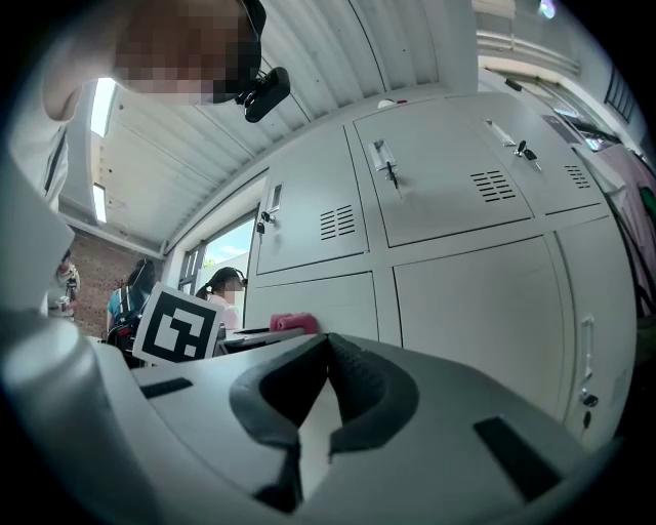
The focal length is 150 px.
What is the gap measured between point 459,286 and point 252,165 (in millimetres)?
1838

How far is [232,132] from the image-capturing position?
43.84 inches

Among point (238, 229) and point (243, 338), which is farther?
point (238, 229)

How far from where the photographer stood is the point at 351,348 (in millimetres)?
86

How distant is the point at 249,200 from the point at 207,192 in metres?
0.772

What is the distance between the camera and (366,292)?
8.77 inches

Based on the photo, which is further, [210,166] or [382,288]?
[210,166]

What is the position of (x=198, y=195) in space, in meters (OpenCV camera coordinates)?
(-1.835, -0.911, 1.726)

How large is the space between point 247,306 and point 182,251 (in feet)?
11.814

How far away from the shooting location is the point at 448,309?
166 millimetres

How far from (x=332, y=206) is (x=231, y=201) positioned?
6.077ft

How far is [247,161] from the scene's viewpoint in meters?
1.451

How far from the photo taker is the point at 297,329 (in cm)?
19.8

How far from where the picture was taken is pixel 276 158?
497 mm

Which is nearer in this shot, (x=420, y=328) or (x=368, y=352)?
(x=368, y=352)

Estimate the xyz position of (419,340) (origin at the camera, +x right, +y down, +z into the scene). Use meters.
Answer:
(0.119, 0.105, 0.171)

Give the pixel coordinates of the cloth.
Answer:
(291, 324)

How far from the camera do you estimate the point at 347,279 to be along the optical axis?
0.242 meters
